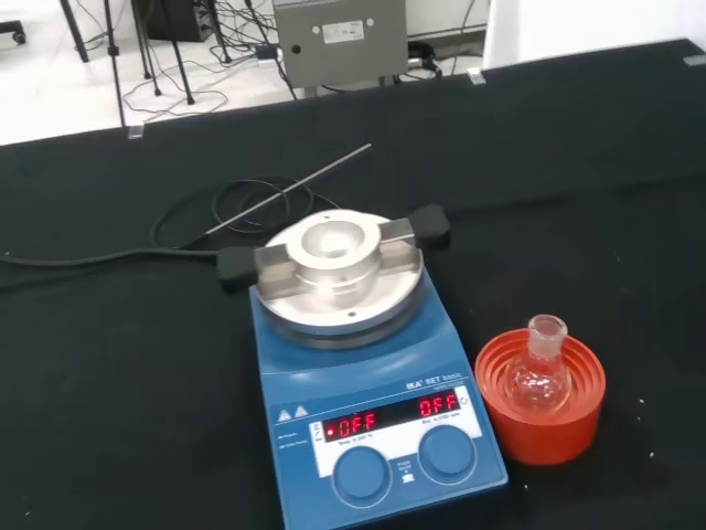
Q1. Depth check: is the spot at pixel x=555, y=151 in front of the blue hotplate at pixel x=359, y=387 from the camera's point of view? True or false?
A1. False

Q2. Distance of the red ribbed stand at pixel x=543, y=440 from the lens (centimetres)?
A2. 49 cm from the camera.

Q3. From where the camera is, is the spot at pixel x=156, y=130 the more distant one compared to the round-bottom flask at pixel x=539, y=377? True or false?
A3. True

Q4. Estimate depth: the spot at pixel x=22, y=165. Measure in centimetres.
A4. Its depth is about 91 cm.

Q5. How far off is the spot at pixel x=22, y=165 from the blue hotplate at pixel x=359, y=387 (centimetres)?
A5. About 64 cm apart.

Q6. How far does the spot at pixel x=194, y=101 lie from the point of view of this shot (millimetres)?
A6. It's 2528 mm away.

